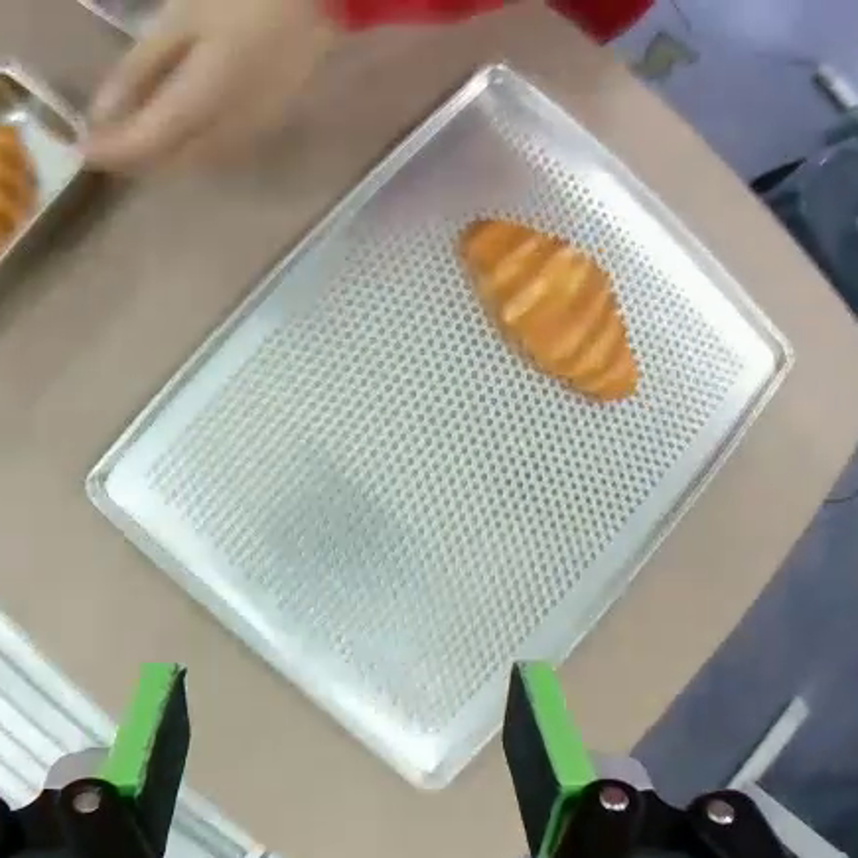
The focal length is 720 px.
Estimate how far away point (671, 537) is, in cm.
46.3
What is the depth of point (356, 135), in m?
0.448
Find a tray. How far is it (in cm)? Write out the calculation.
Location: (365, 494)
Opposite edges: (280, 264), (628, 579)
Apparent size = sqrt((628 - 280)^2 + (579 - 264)^2) = 469 px
Actual size: about 31.0 cm
Distance = focal length * actual size / apparent size = 720 * 31.0 / 469 = 47.6 cm
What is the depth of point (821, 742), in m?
1.402
